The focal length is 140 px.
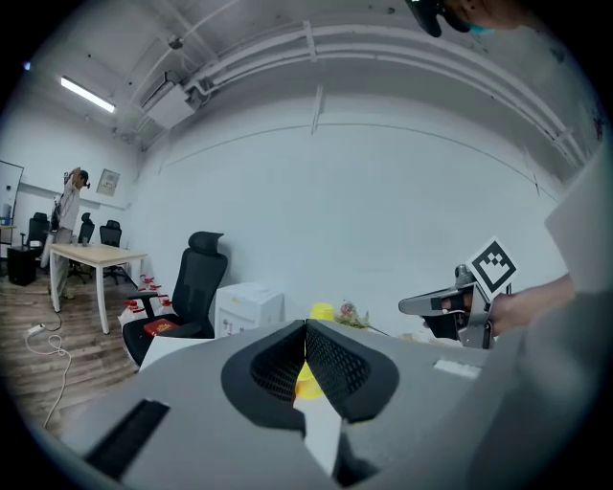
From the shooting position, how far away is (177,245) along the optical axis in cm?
128.2

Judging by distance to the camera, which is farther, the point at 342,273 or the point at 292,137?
the point at 292,137

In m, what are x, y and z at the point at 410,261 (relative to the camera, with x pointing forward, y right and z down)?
(0.759, 0.628, 0.092)

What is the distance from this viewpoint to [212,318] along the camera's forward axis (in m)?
0.99

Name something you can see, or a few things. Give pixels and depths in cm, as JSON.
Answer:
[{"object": "black chair", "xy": [196, 278], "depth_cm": 88.0}]

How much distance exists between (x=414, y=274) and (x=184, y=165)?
105.25 inches

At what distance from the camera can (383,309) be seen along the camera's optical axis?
0.77m

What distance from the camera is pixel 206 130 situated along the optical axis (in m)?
1.41

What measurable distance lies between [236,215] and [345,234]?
85.4 centimetres

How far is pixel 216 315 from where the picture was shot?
2.320 feet

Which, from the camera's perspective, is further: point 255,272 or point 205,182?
point 205,182

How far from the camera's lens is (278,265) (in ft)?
3.15

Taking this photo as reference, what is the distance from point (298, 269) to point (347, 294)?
34.2cm

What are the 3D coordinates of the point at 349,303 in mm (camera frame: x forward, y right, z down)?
(693, 220, 293)

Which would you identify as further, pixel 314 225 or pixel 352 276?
pixel 314 225

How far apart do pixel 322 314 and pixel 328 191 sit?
0.82 meters

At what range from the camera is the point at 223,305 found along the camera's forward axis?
0.70m

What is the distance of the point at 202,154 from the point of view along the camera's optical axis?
134.0 cm
